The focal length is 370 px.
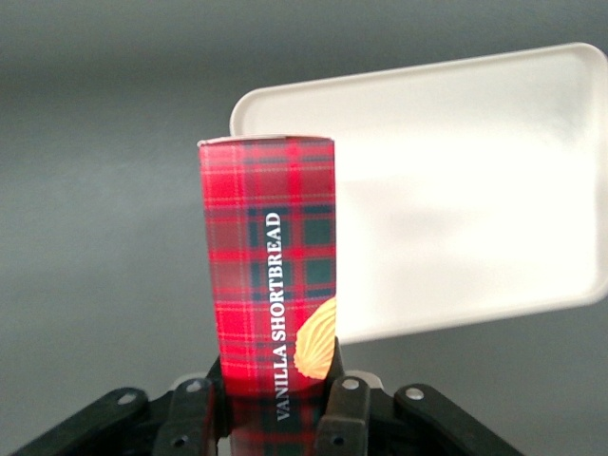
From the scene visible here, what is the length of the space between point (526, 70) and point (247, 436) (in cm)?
41.2

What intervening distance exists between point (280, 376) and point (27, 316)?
39.0 cm

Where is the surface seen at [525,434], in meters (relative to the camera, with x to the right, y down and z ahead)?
(0.252, 0.232, 0.421)

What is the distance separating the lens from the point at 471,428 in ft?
0.304

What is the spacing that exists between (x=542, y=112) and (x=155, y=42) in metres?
0.391

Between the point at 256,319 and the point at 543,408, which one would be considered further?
the point at 543,408

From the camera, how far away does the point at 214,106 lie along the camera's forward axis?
36.1 centimetres

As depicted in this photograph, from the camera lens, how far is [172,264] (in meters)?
0.382

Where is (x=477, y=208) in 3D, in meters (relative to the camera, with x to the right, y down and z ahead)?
(0.179, -0.026, 0.385)

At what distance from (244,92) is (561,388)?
0.472 m

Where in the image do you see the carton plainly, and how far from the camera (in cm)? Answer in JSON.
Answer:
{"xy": [270, 275], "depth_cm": 11.7}

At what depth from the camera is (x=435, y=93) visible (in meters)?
0.366

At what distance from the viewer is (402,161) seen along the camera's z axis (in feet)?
1.230

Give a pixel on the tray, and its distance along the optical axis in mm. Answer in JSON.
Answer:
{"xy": [456, 190], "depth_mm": 381}

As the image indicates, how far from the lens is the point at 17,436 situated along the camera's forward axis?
15.93 inches

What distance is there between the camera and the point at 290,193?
4.39 inches

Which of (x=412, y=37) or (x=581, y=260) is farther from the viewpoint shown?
(x=581, y=260)

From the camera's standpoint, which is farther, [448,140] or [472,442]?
[448,140]

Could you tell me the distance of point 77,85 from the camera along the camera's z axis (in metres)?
0.354
